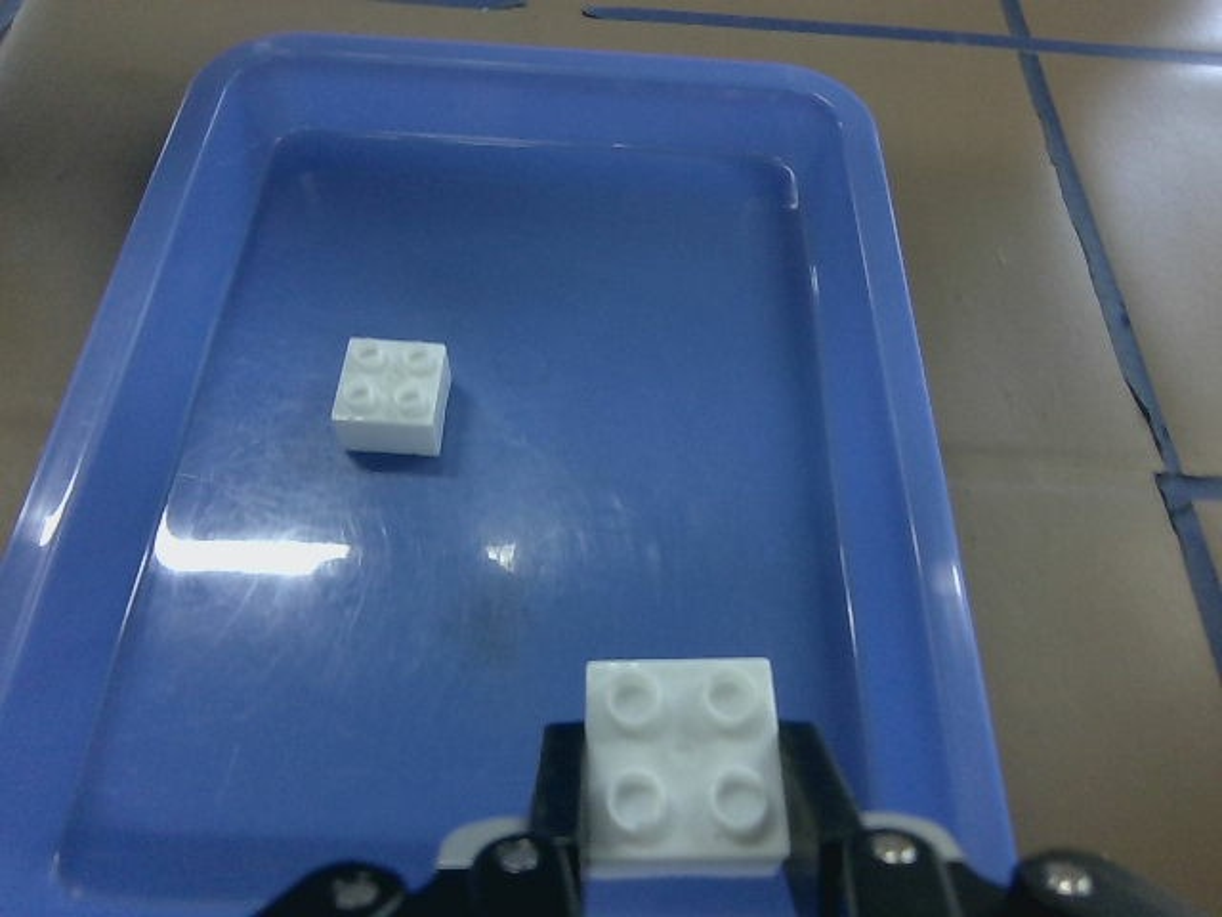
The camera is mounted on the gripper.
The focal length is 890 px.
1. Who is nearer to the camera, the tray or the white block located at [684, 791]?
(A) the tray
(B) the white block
B
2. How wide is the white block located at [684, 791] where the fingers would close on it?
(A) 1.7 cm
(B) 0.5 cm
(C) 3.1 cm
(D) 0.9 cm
C
